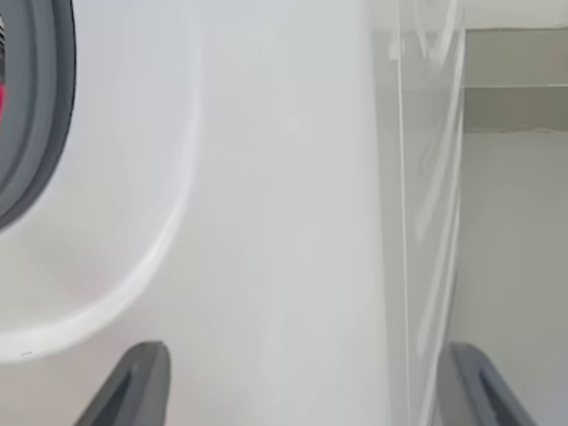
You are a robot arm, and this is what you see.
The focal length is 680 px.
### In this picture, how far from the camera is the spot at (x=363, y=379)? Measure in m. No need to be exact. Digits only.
0.31

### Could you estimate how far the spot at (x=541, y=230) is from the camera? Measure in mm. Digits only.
750

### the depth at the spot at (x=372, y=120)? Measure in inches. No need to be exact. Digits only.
9

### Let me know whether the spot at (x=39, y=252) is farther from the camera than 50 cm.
No.

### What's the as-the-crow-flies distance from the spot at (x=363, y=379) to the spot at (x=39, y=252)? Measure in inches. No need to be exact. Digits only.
7

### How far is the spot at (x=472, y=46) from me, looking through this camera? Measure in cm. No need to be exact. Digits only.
99

